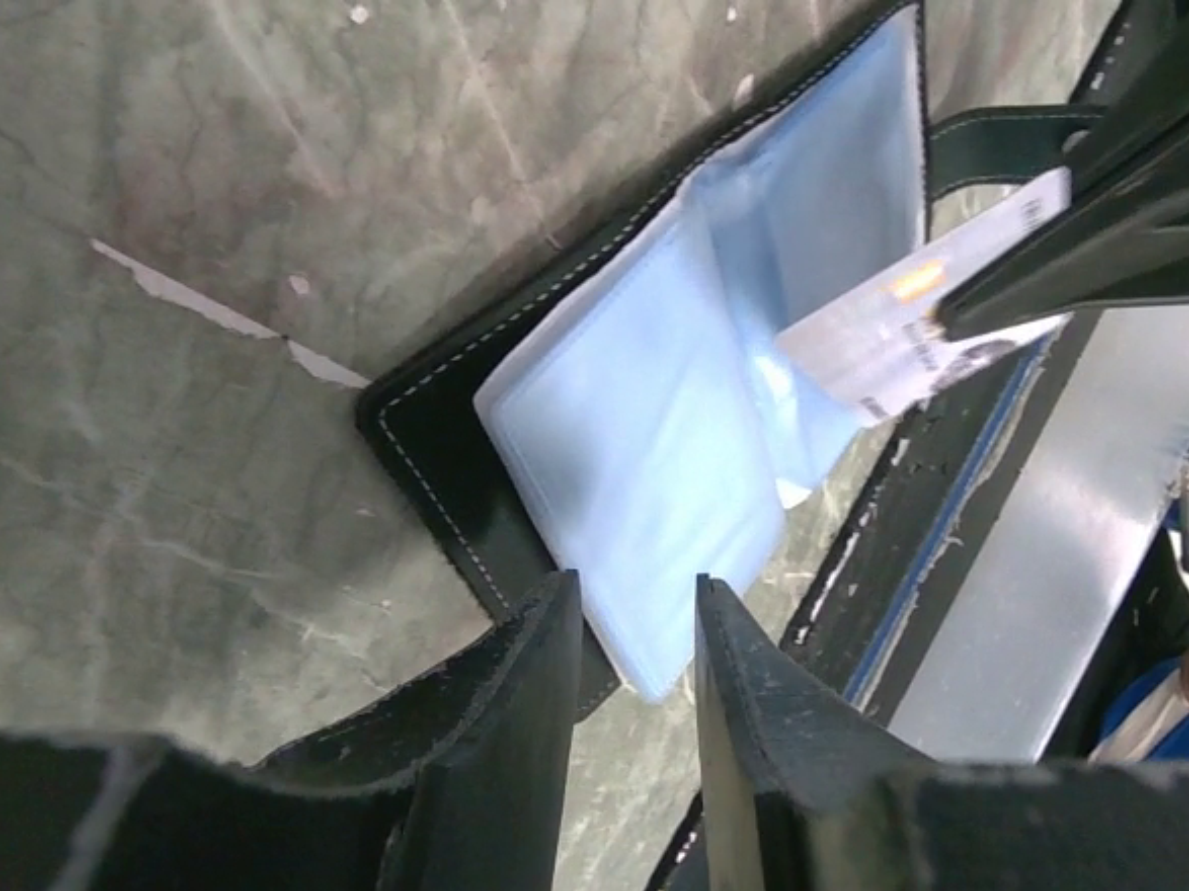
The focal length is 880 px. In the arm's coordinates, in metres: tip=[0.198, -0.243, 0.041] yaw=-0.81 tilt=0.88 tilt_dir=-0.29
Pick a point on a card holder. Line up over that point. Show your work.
Card holder: pixel (432, 456)
Spot straight below the gripper: (541, 538)
Offset right in the image ≈ -0.017 m
Offset up in the image ≈ 0.021 m
Image right, in the arm's axes = (cos(yaw), sin(yaw)) = (cos(-0.81), sin(-0.81)) = (0.689, -0.724)
Image up, in the arm's axes = (-sin(yaw), cos(yaw)) = (0.724, 0.689)
Move = offset right * image right + offset up * image up = -0.017 * (0.689, -0.724) + 0.021 * (0.724, 0.689) = (0.003, 0.027) m
Target = tip + move = (0.198, -0.243) + (0.003, 0.027) = (0.201, -0.216) m
Distance to move = sqrt(0.003^2 + 0.027^2) = 0.027 m
Lined up already (within 0.02 m)? 0.027 >= 0.02, so no
